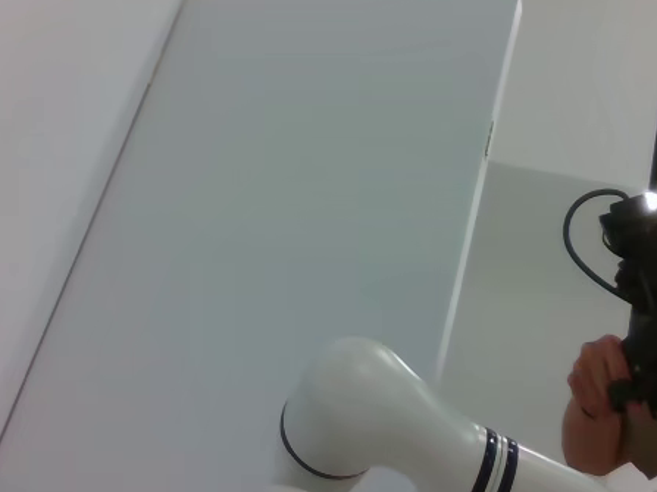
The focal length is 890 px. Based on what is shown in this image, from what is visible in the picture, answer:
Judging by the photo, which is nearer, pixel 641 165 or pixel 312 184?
pixel 312 184

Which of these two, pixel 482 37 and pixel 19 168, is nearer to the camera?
pixel 19 168

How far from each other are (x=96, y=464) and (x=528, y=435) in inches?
47.85

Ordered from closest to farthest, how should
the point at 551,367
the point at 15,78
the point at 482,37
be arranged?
the point at 15,78 → the point at 482,37 → the point at 551,367

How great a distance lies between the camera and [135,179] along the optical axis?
962 mm

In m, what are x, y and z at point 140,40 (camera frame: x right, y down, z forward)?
(-0.207, -0.227, 0.994)

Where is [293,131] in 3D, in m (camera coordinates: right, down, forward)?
(-0.039, -0.126, 0.982)

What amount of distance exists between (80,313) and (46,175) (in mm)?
143

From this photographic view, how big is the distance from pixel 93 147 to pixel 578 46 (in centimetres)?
160.9

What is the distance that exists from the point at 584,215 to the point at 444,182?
1.20 m

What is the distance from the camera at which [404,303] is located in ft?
2.92

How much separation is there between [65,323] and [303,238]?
25.0 centimetres

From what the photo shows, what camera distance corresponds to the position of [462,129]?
973 millimetres

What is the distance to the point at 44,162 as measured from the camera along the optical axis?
2.778ft

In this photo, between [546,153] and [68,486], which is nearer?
[68,486]

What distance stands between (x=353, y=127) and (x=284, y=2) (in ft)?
0.64

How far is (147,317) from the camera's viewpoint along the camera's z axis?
89.3cm

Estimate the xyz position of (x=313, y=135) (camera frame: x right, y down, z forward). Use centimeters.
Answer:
(-1.6, -12.1, 97.8)

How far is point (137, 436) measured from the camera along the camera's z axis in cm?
84.4

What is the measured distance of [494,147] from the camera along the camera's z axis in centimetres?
213.1

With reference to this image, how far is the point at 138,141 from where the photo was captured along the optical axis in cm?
98.4

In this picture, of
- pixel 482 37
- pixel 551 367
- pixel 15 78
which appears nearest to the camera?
pixel 15 78

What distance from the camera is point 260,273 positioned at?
90.8 cm
